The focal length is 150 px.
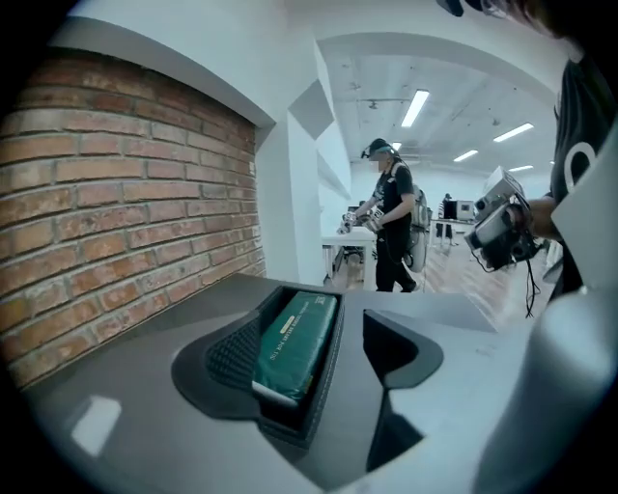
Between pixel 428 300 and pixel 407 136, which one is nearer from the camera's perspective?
pixel 428 300

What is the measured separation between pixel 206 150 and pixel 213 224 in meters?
0.264

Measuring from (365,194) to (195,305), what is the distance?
16.282ft

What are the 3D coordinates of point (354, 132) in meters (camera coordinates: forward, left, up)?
(3.018, -1.108, 2.836)

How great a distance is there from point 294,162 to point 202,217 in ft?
1.486

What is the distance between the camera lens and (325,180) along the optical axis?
1956mm

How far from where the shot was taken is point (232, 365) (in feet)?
0.178

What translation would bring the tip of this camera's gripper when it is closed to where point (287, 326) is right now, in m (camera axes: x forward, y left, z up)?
(0.052, 0.036, -0.045)

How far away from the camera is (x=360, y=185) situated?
4404 millimetres

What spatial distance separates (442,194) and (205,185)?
541.4cm

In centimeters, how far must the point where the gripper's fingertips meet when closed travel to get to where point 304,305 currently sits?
10.2

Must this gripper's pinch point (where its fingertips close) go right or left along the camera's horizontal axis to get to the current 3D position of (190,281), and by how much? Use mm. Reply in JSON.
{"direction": "left", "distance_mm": 379}

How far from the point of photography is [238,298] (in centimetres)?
37.1

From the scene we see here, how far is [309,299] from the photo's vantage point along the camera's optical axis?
218 millimetres

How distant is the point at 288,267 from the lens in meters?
0.704

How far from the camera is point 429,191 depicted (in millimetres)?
3519

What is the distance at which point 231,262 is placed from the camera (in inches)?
20.88

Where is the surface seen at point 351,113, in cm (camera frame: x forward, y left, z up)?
(226.4, -83.2, 266.7)

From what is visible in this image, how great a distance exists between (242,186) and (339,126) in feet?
10.471

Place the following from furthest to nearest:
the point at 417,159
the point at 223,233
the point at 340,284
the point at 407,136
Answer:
the point at 417,159, the point at 407,136, the point at 340,284, the point at 223,233

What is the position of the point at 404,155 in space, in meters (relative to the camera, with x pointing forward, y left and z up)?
(3.561, -2.843, 2.743)

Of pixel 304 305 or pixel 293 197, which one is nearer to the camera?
pixel 304 305

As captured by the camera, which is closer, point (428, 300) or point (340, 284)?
point (428, 300)

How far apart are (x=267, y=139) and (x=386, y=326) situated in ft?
2.575

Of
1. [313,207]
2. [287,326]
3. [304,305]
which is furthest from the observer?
[313,207]

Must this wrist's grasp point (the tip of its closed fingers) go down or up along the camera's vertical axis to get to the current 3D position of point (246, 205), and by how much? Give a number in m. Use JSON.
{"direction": "up", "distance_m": 0.230}

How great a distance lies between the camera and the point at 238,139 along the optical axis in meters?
0.509
